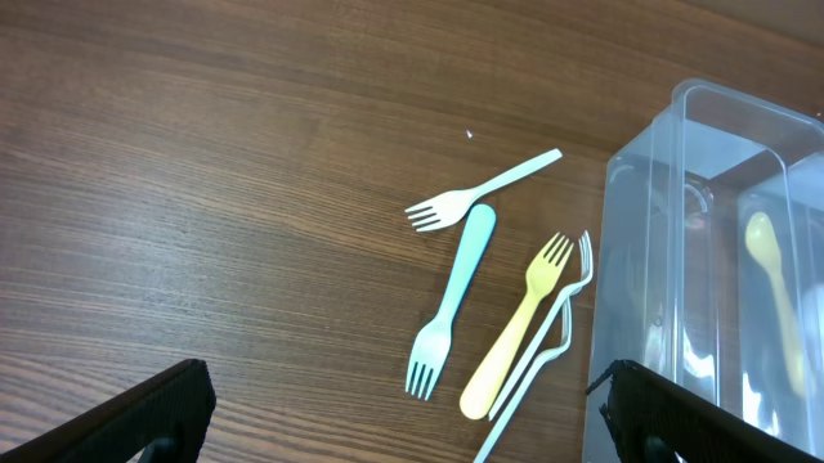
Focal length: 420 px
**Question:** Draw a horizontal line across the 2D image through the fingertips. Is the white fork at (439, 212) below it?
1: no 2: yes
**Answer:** 1

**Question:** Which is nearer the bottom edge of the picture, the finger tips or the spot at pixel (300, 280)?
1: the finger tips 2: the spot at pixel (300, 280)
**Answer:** 1

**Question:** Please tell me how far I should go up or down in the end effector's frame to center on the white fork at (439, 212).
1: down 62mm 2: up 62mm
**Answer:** 1

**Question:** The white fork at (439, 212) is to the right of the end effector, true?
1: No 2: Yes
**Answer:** 2

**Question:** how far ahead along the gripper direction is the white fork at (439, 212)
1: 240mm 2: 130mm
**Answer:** 1

